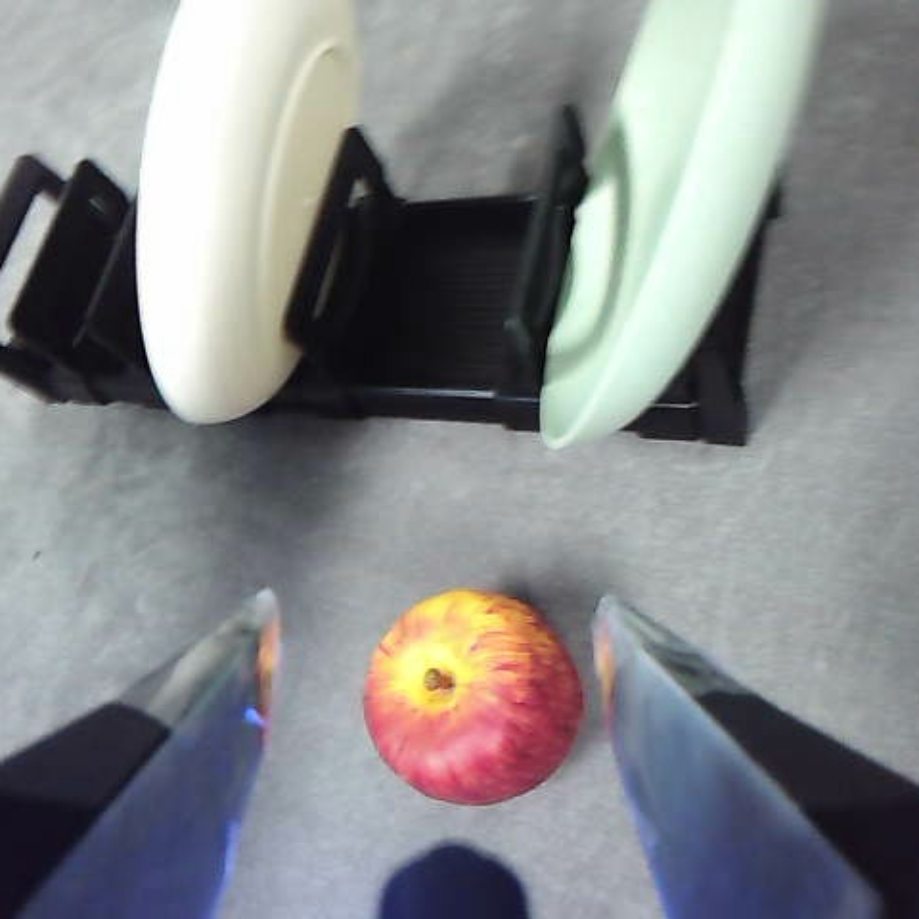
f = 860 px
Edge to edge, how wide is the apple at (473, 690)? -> 7.2 centimeters.
